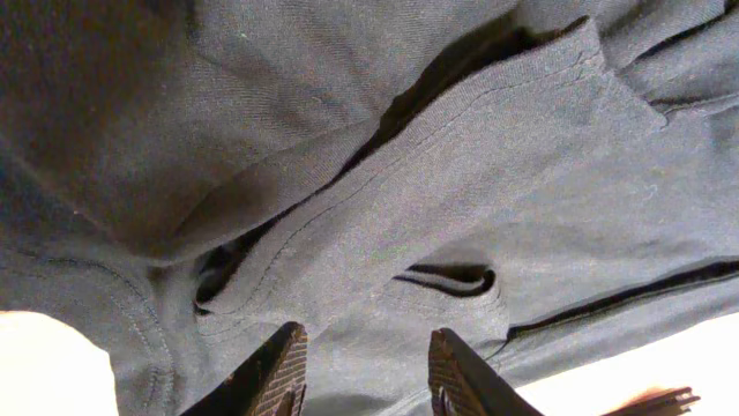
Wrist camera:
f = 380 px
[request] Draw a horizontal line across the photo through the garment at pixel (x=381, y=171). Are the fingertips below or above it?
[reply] below
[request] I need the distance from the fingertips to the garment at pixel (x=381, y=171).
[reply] 71 millimeters
